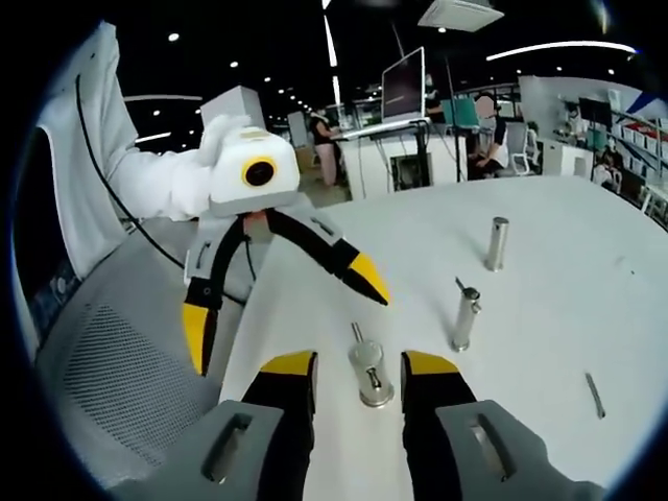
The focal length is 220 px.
The photo places pixel (285, 152) at a depth of 14.5 cm.
The segment joining pixel (390, 391) and pixel (247, 349) has a length of 15.5 cm.
Comparing pixel (424, 261) and pixel (336, 97), the more distant object is pixel (336, 97).
The distance from pixel (285, 152) to pixel (424, 261) is 21.3 cm.
Along the camera's viewing axis, pixel (464, 420) is 4.8 cm out.
The photo places pixel (390, 391) at a depth of 14.1 cm.
From the viewpoint of this photo, pixel (247, 349) is 20.8 cm away.
